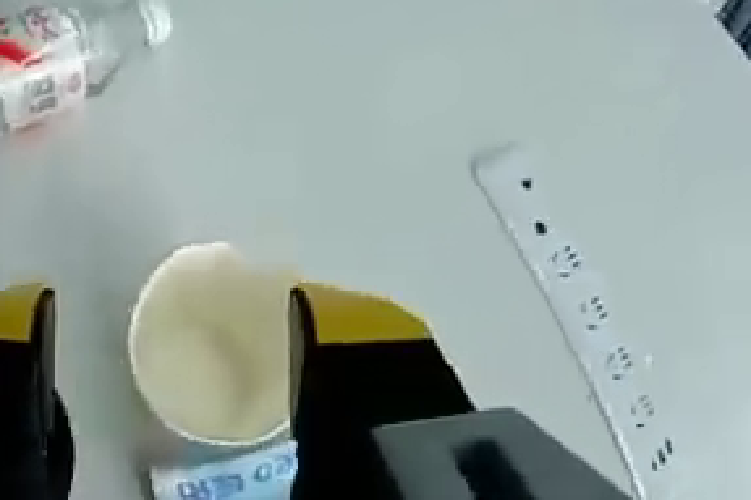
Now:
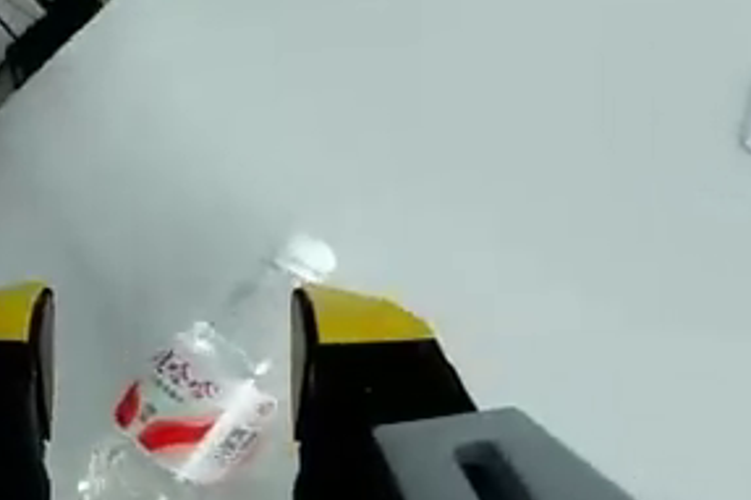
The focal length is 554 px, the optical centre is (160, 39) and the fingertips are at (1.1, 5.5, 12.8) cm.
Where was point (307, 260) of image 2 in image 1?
[156, 18]
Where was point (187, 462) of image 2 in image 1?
[7, 80]
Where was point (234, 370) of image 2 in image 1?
[77, 44]
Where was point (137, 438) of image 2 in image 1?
out of view
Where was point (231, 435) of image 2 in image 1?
[45, 82]
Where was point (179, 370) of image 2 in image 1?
[41, 19]
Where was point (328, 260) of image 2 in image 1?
[167, 29]
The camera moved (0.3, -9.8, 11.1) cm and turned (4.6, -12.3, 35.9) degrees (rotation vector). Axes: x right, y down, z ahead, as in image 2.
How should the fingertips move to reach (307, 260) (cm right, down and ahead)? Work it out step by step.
Match in image 1: (156, 18)
Lens distortion: too large to triangulate
Depth ~ 21.2 cm
Right of the camera ~ 6.1 cm
Down from the camera ~ 9.2 cm
From the fingertips = (right, down, depth) - fingertips = (6.1, 9.2, 21.2) - (1.1, 5.5, 12.8) = (5.0, 3.7, 8.4) cm
Is that point where the fingertips would close? no
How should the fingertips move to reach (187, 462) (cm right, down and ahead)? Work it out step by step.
Match in image 1: (7, 80)
Lens distortion: too large to triangulate
Depth ~ 16.7 cm
Right of the camera ~ 1.0 cm
Down from the camera ~ 16.3 cm
From the fingertips = (right, down, depth) - fingertips = (1.0, 16.3, 16.7) - (1.1, 5.5, 12.8) = (-0.1, 10.8, 3.9) cm
Is that point where the fingertips would close? no
